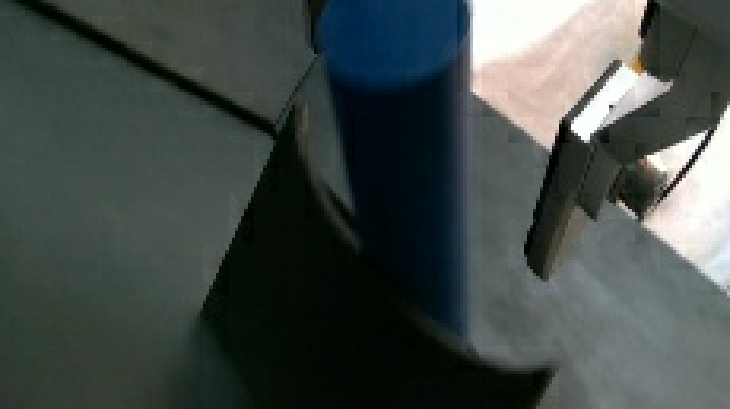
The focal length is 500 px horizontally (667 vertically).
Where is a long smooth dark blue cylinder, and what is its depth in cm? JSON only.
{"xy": [395, 39], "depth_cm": 12.4}
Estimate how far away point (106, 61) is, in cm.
35.7
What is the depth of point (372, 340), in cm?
16.0
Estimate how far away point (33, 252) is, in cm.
16.3
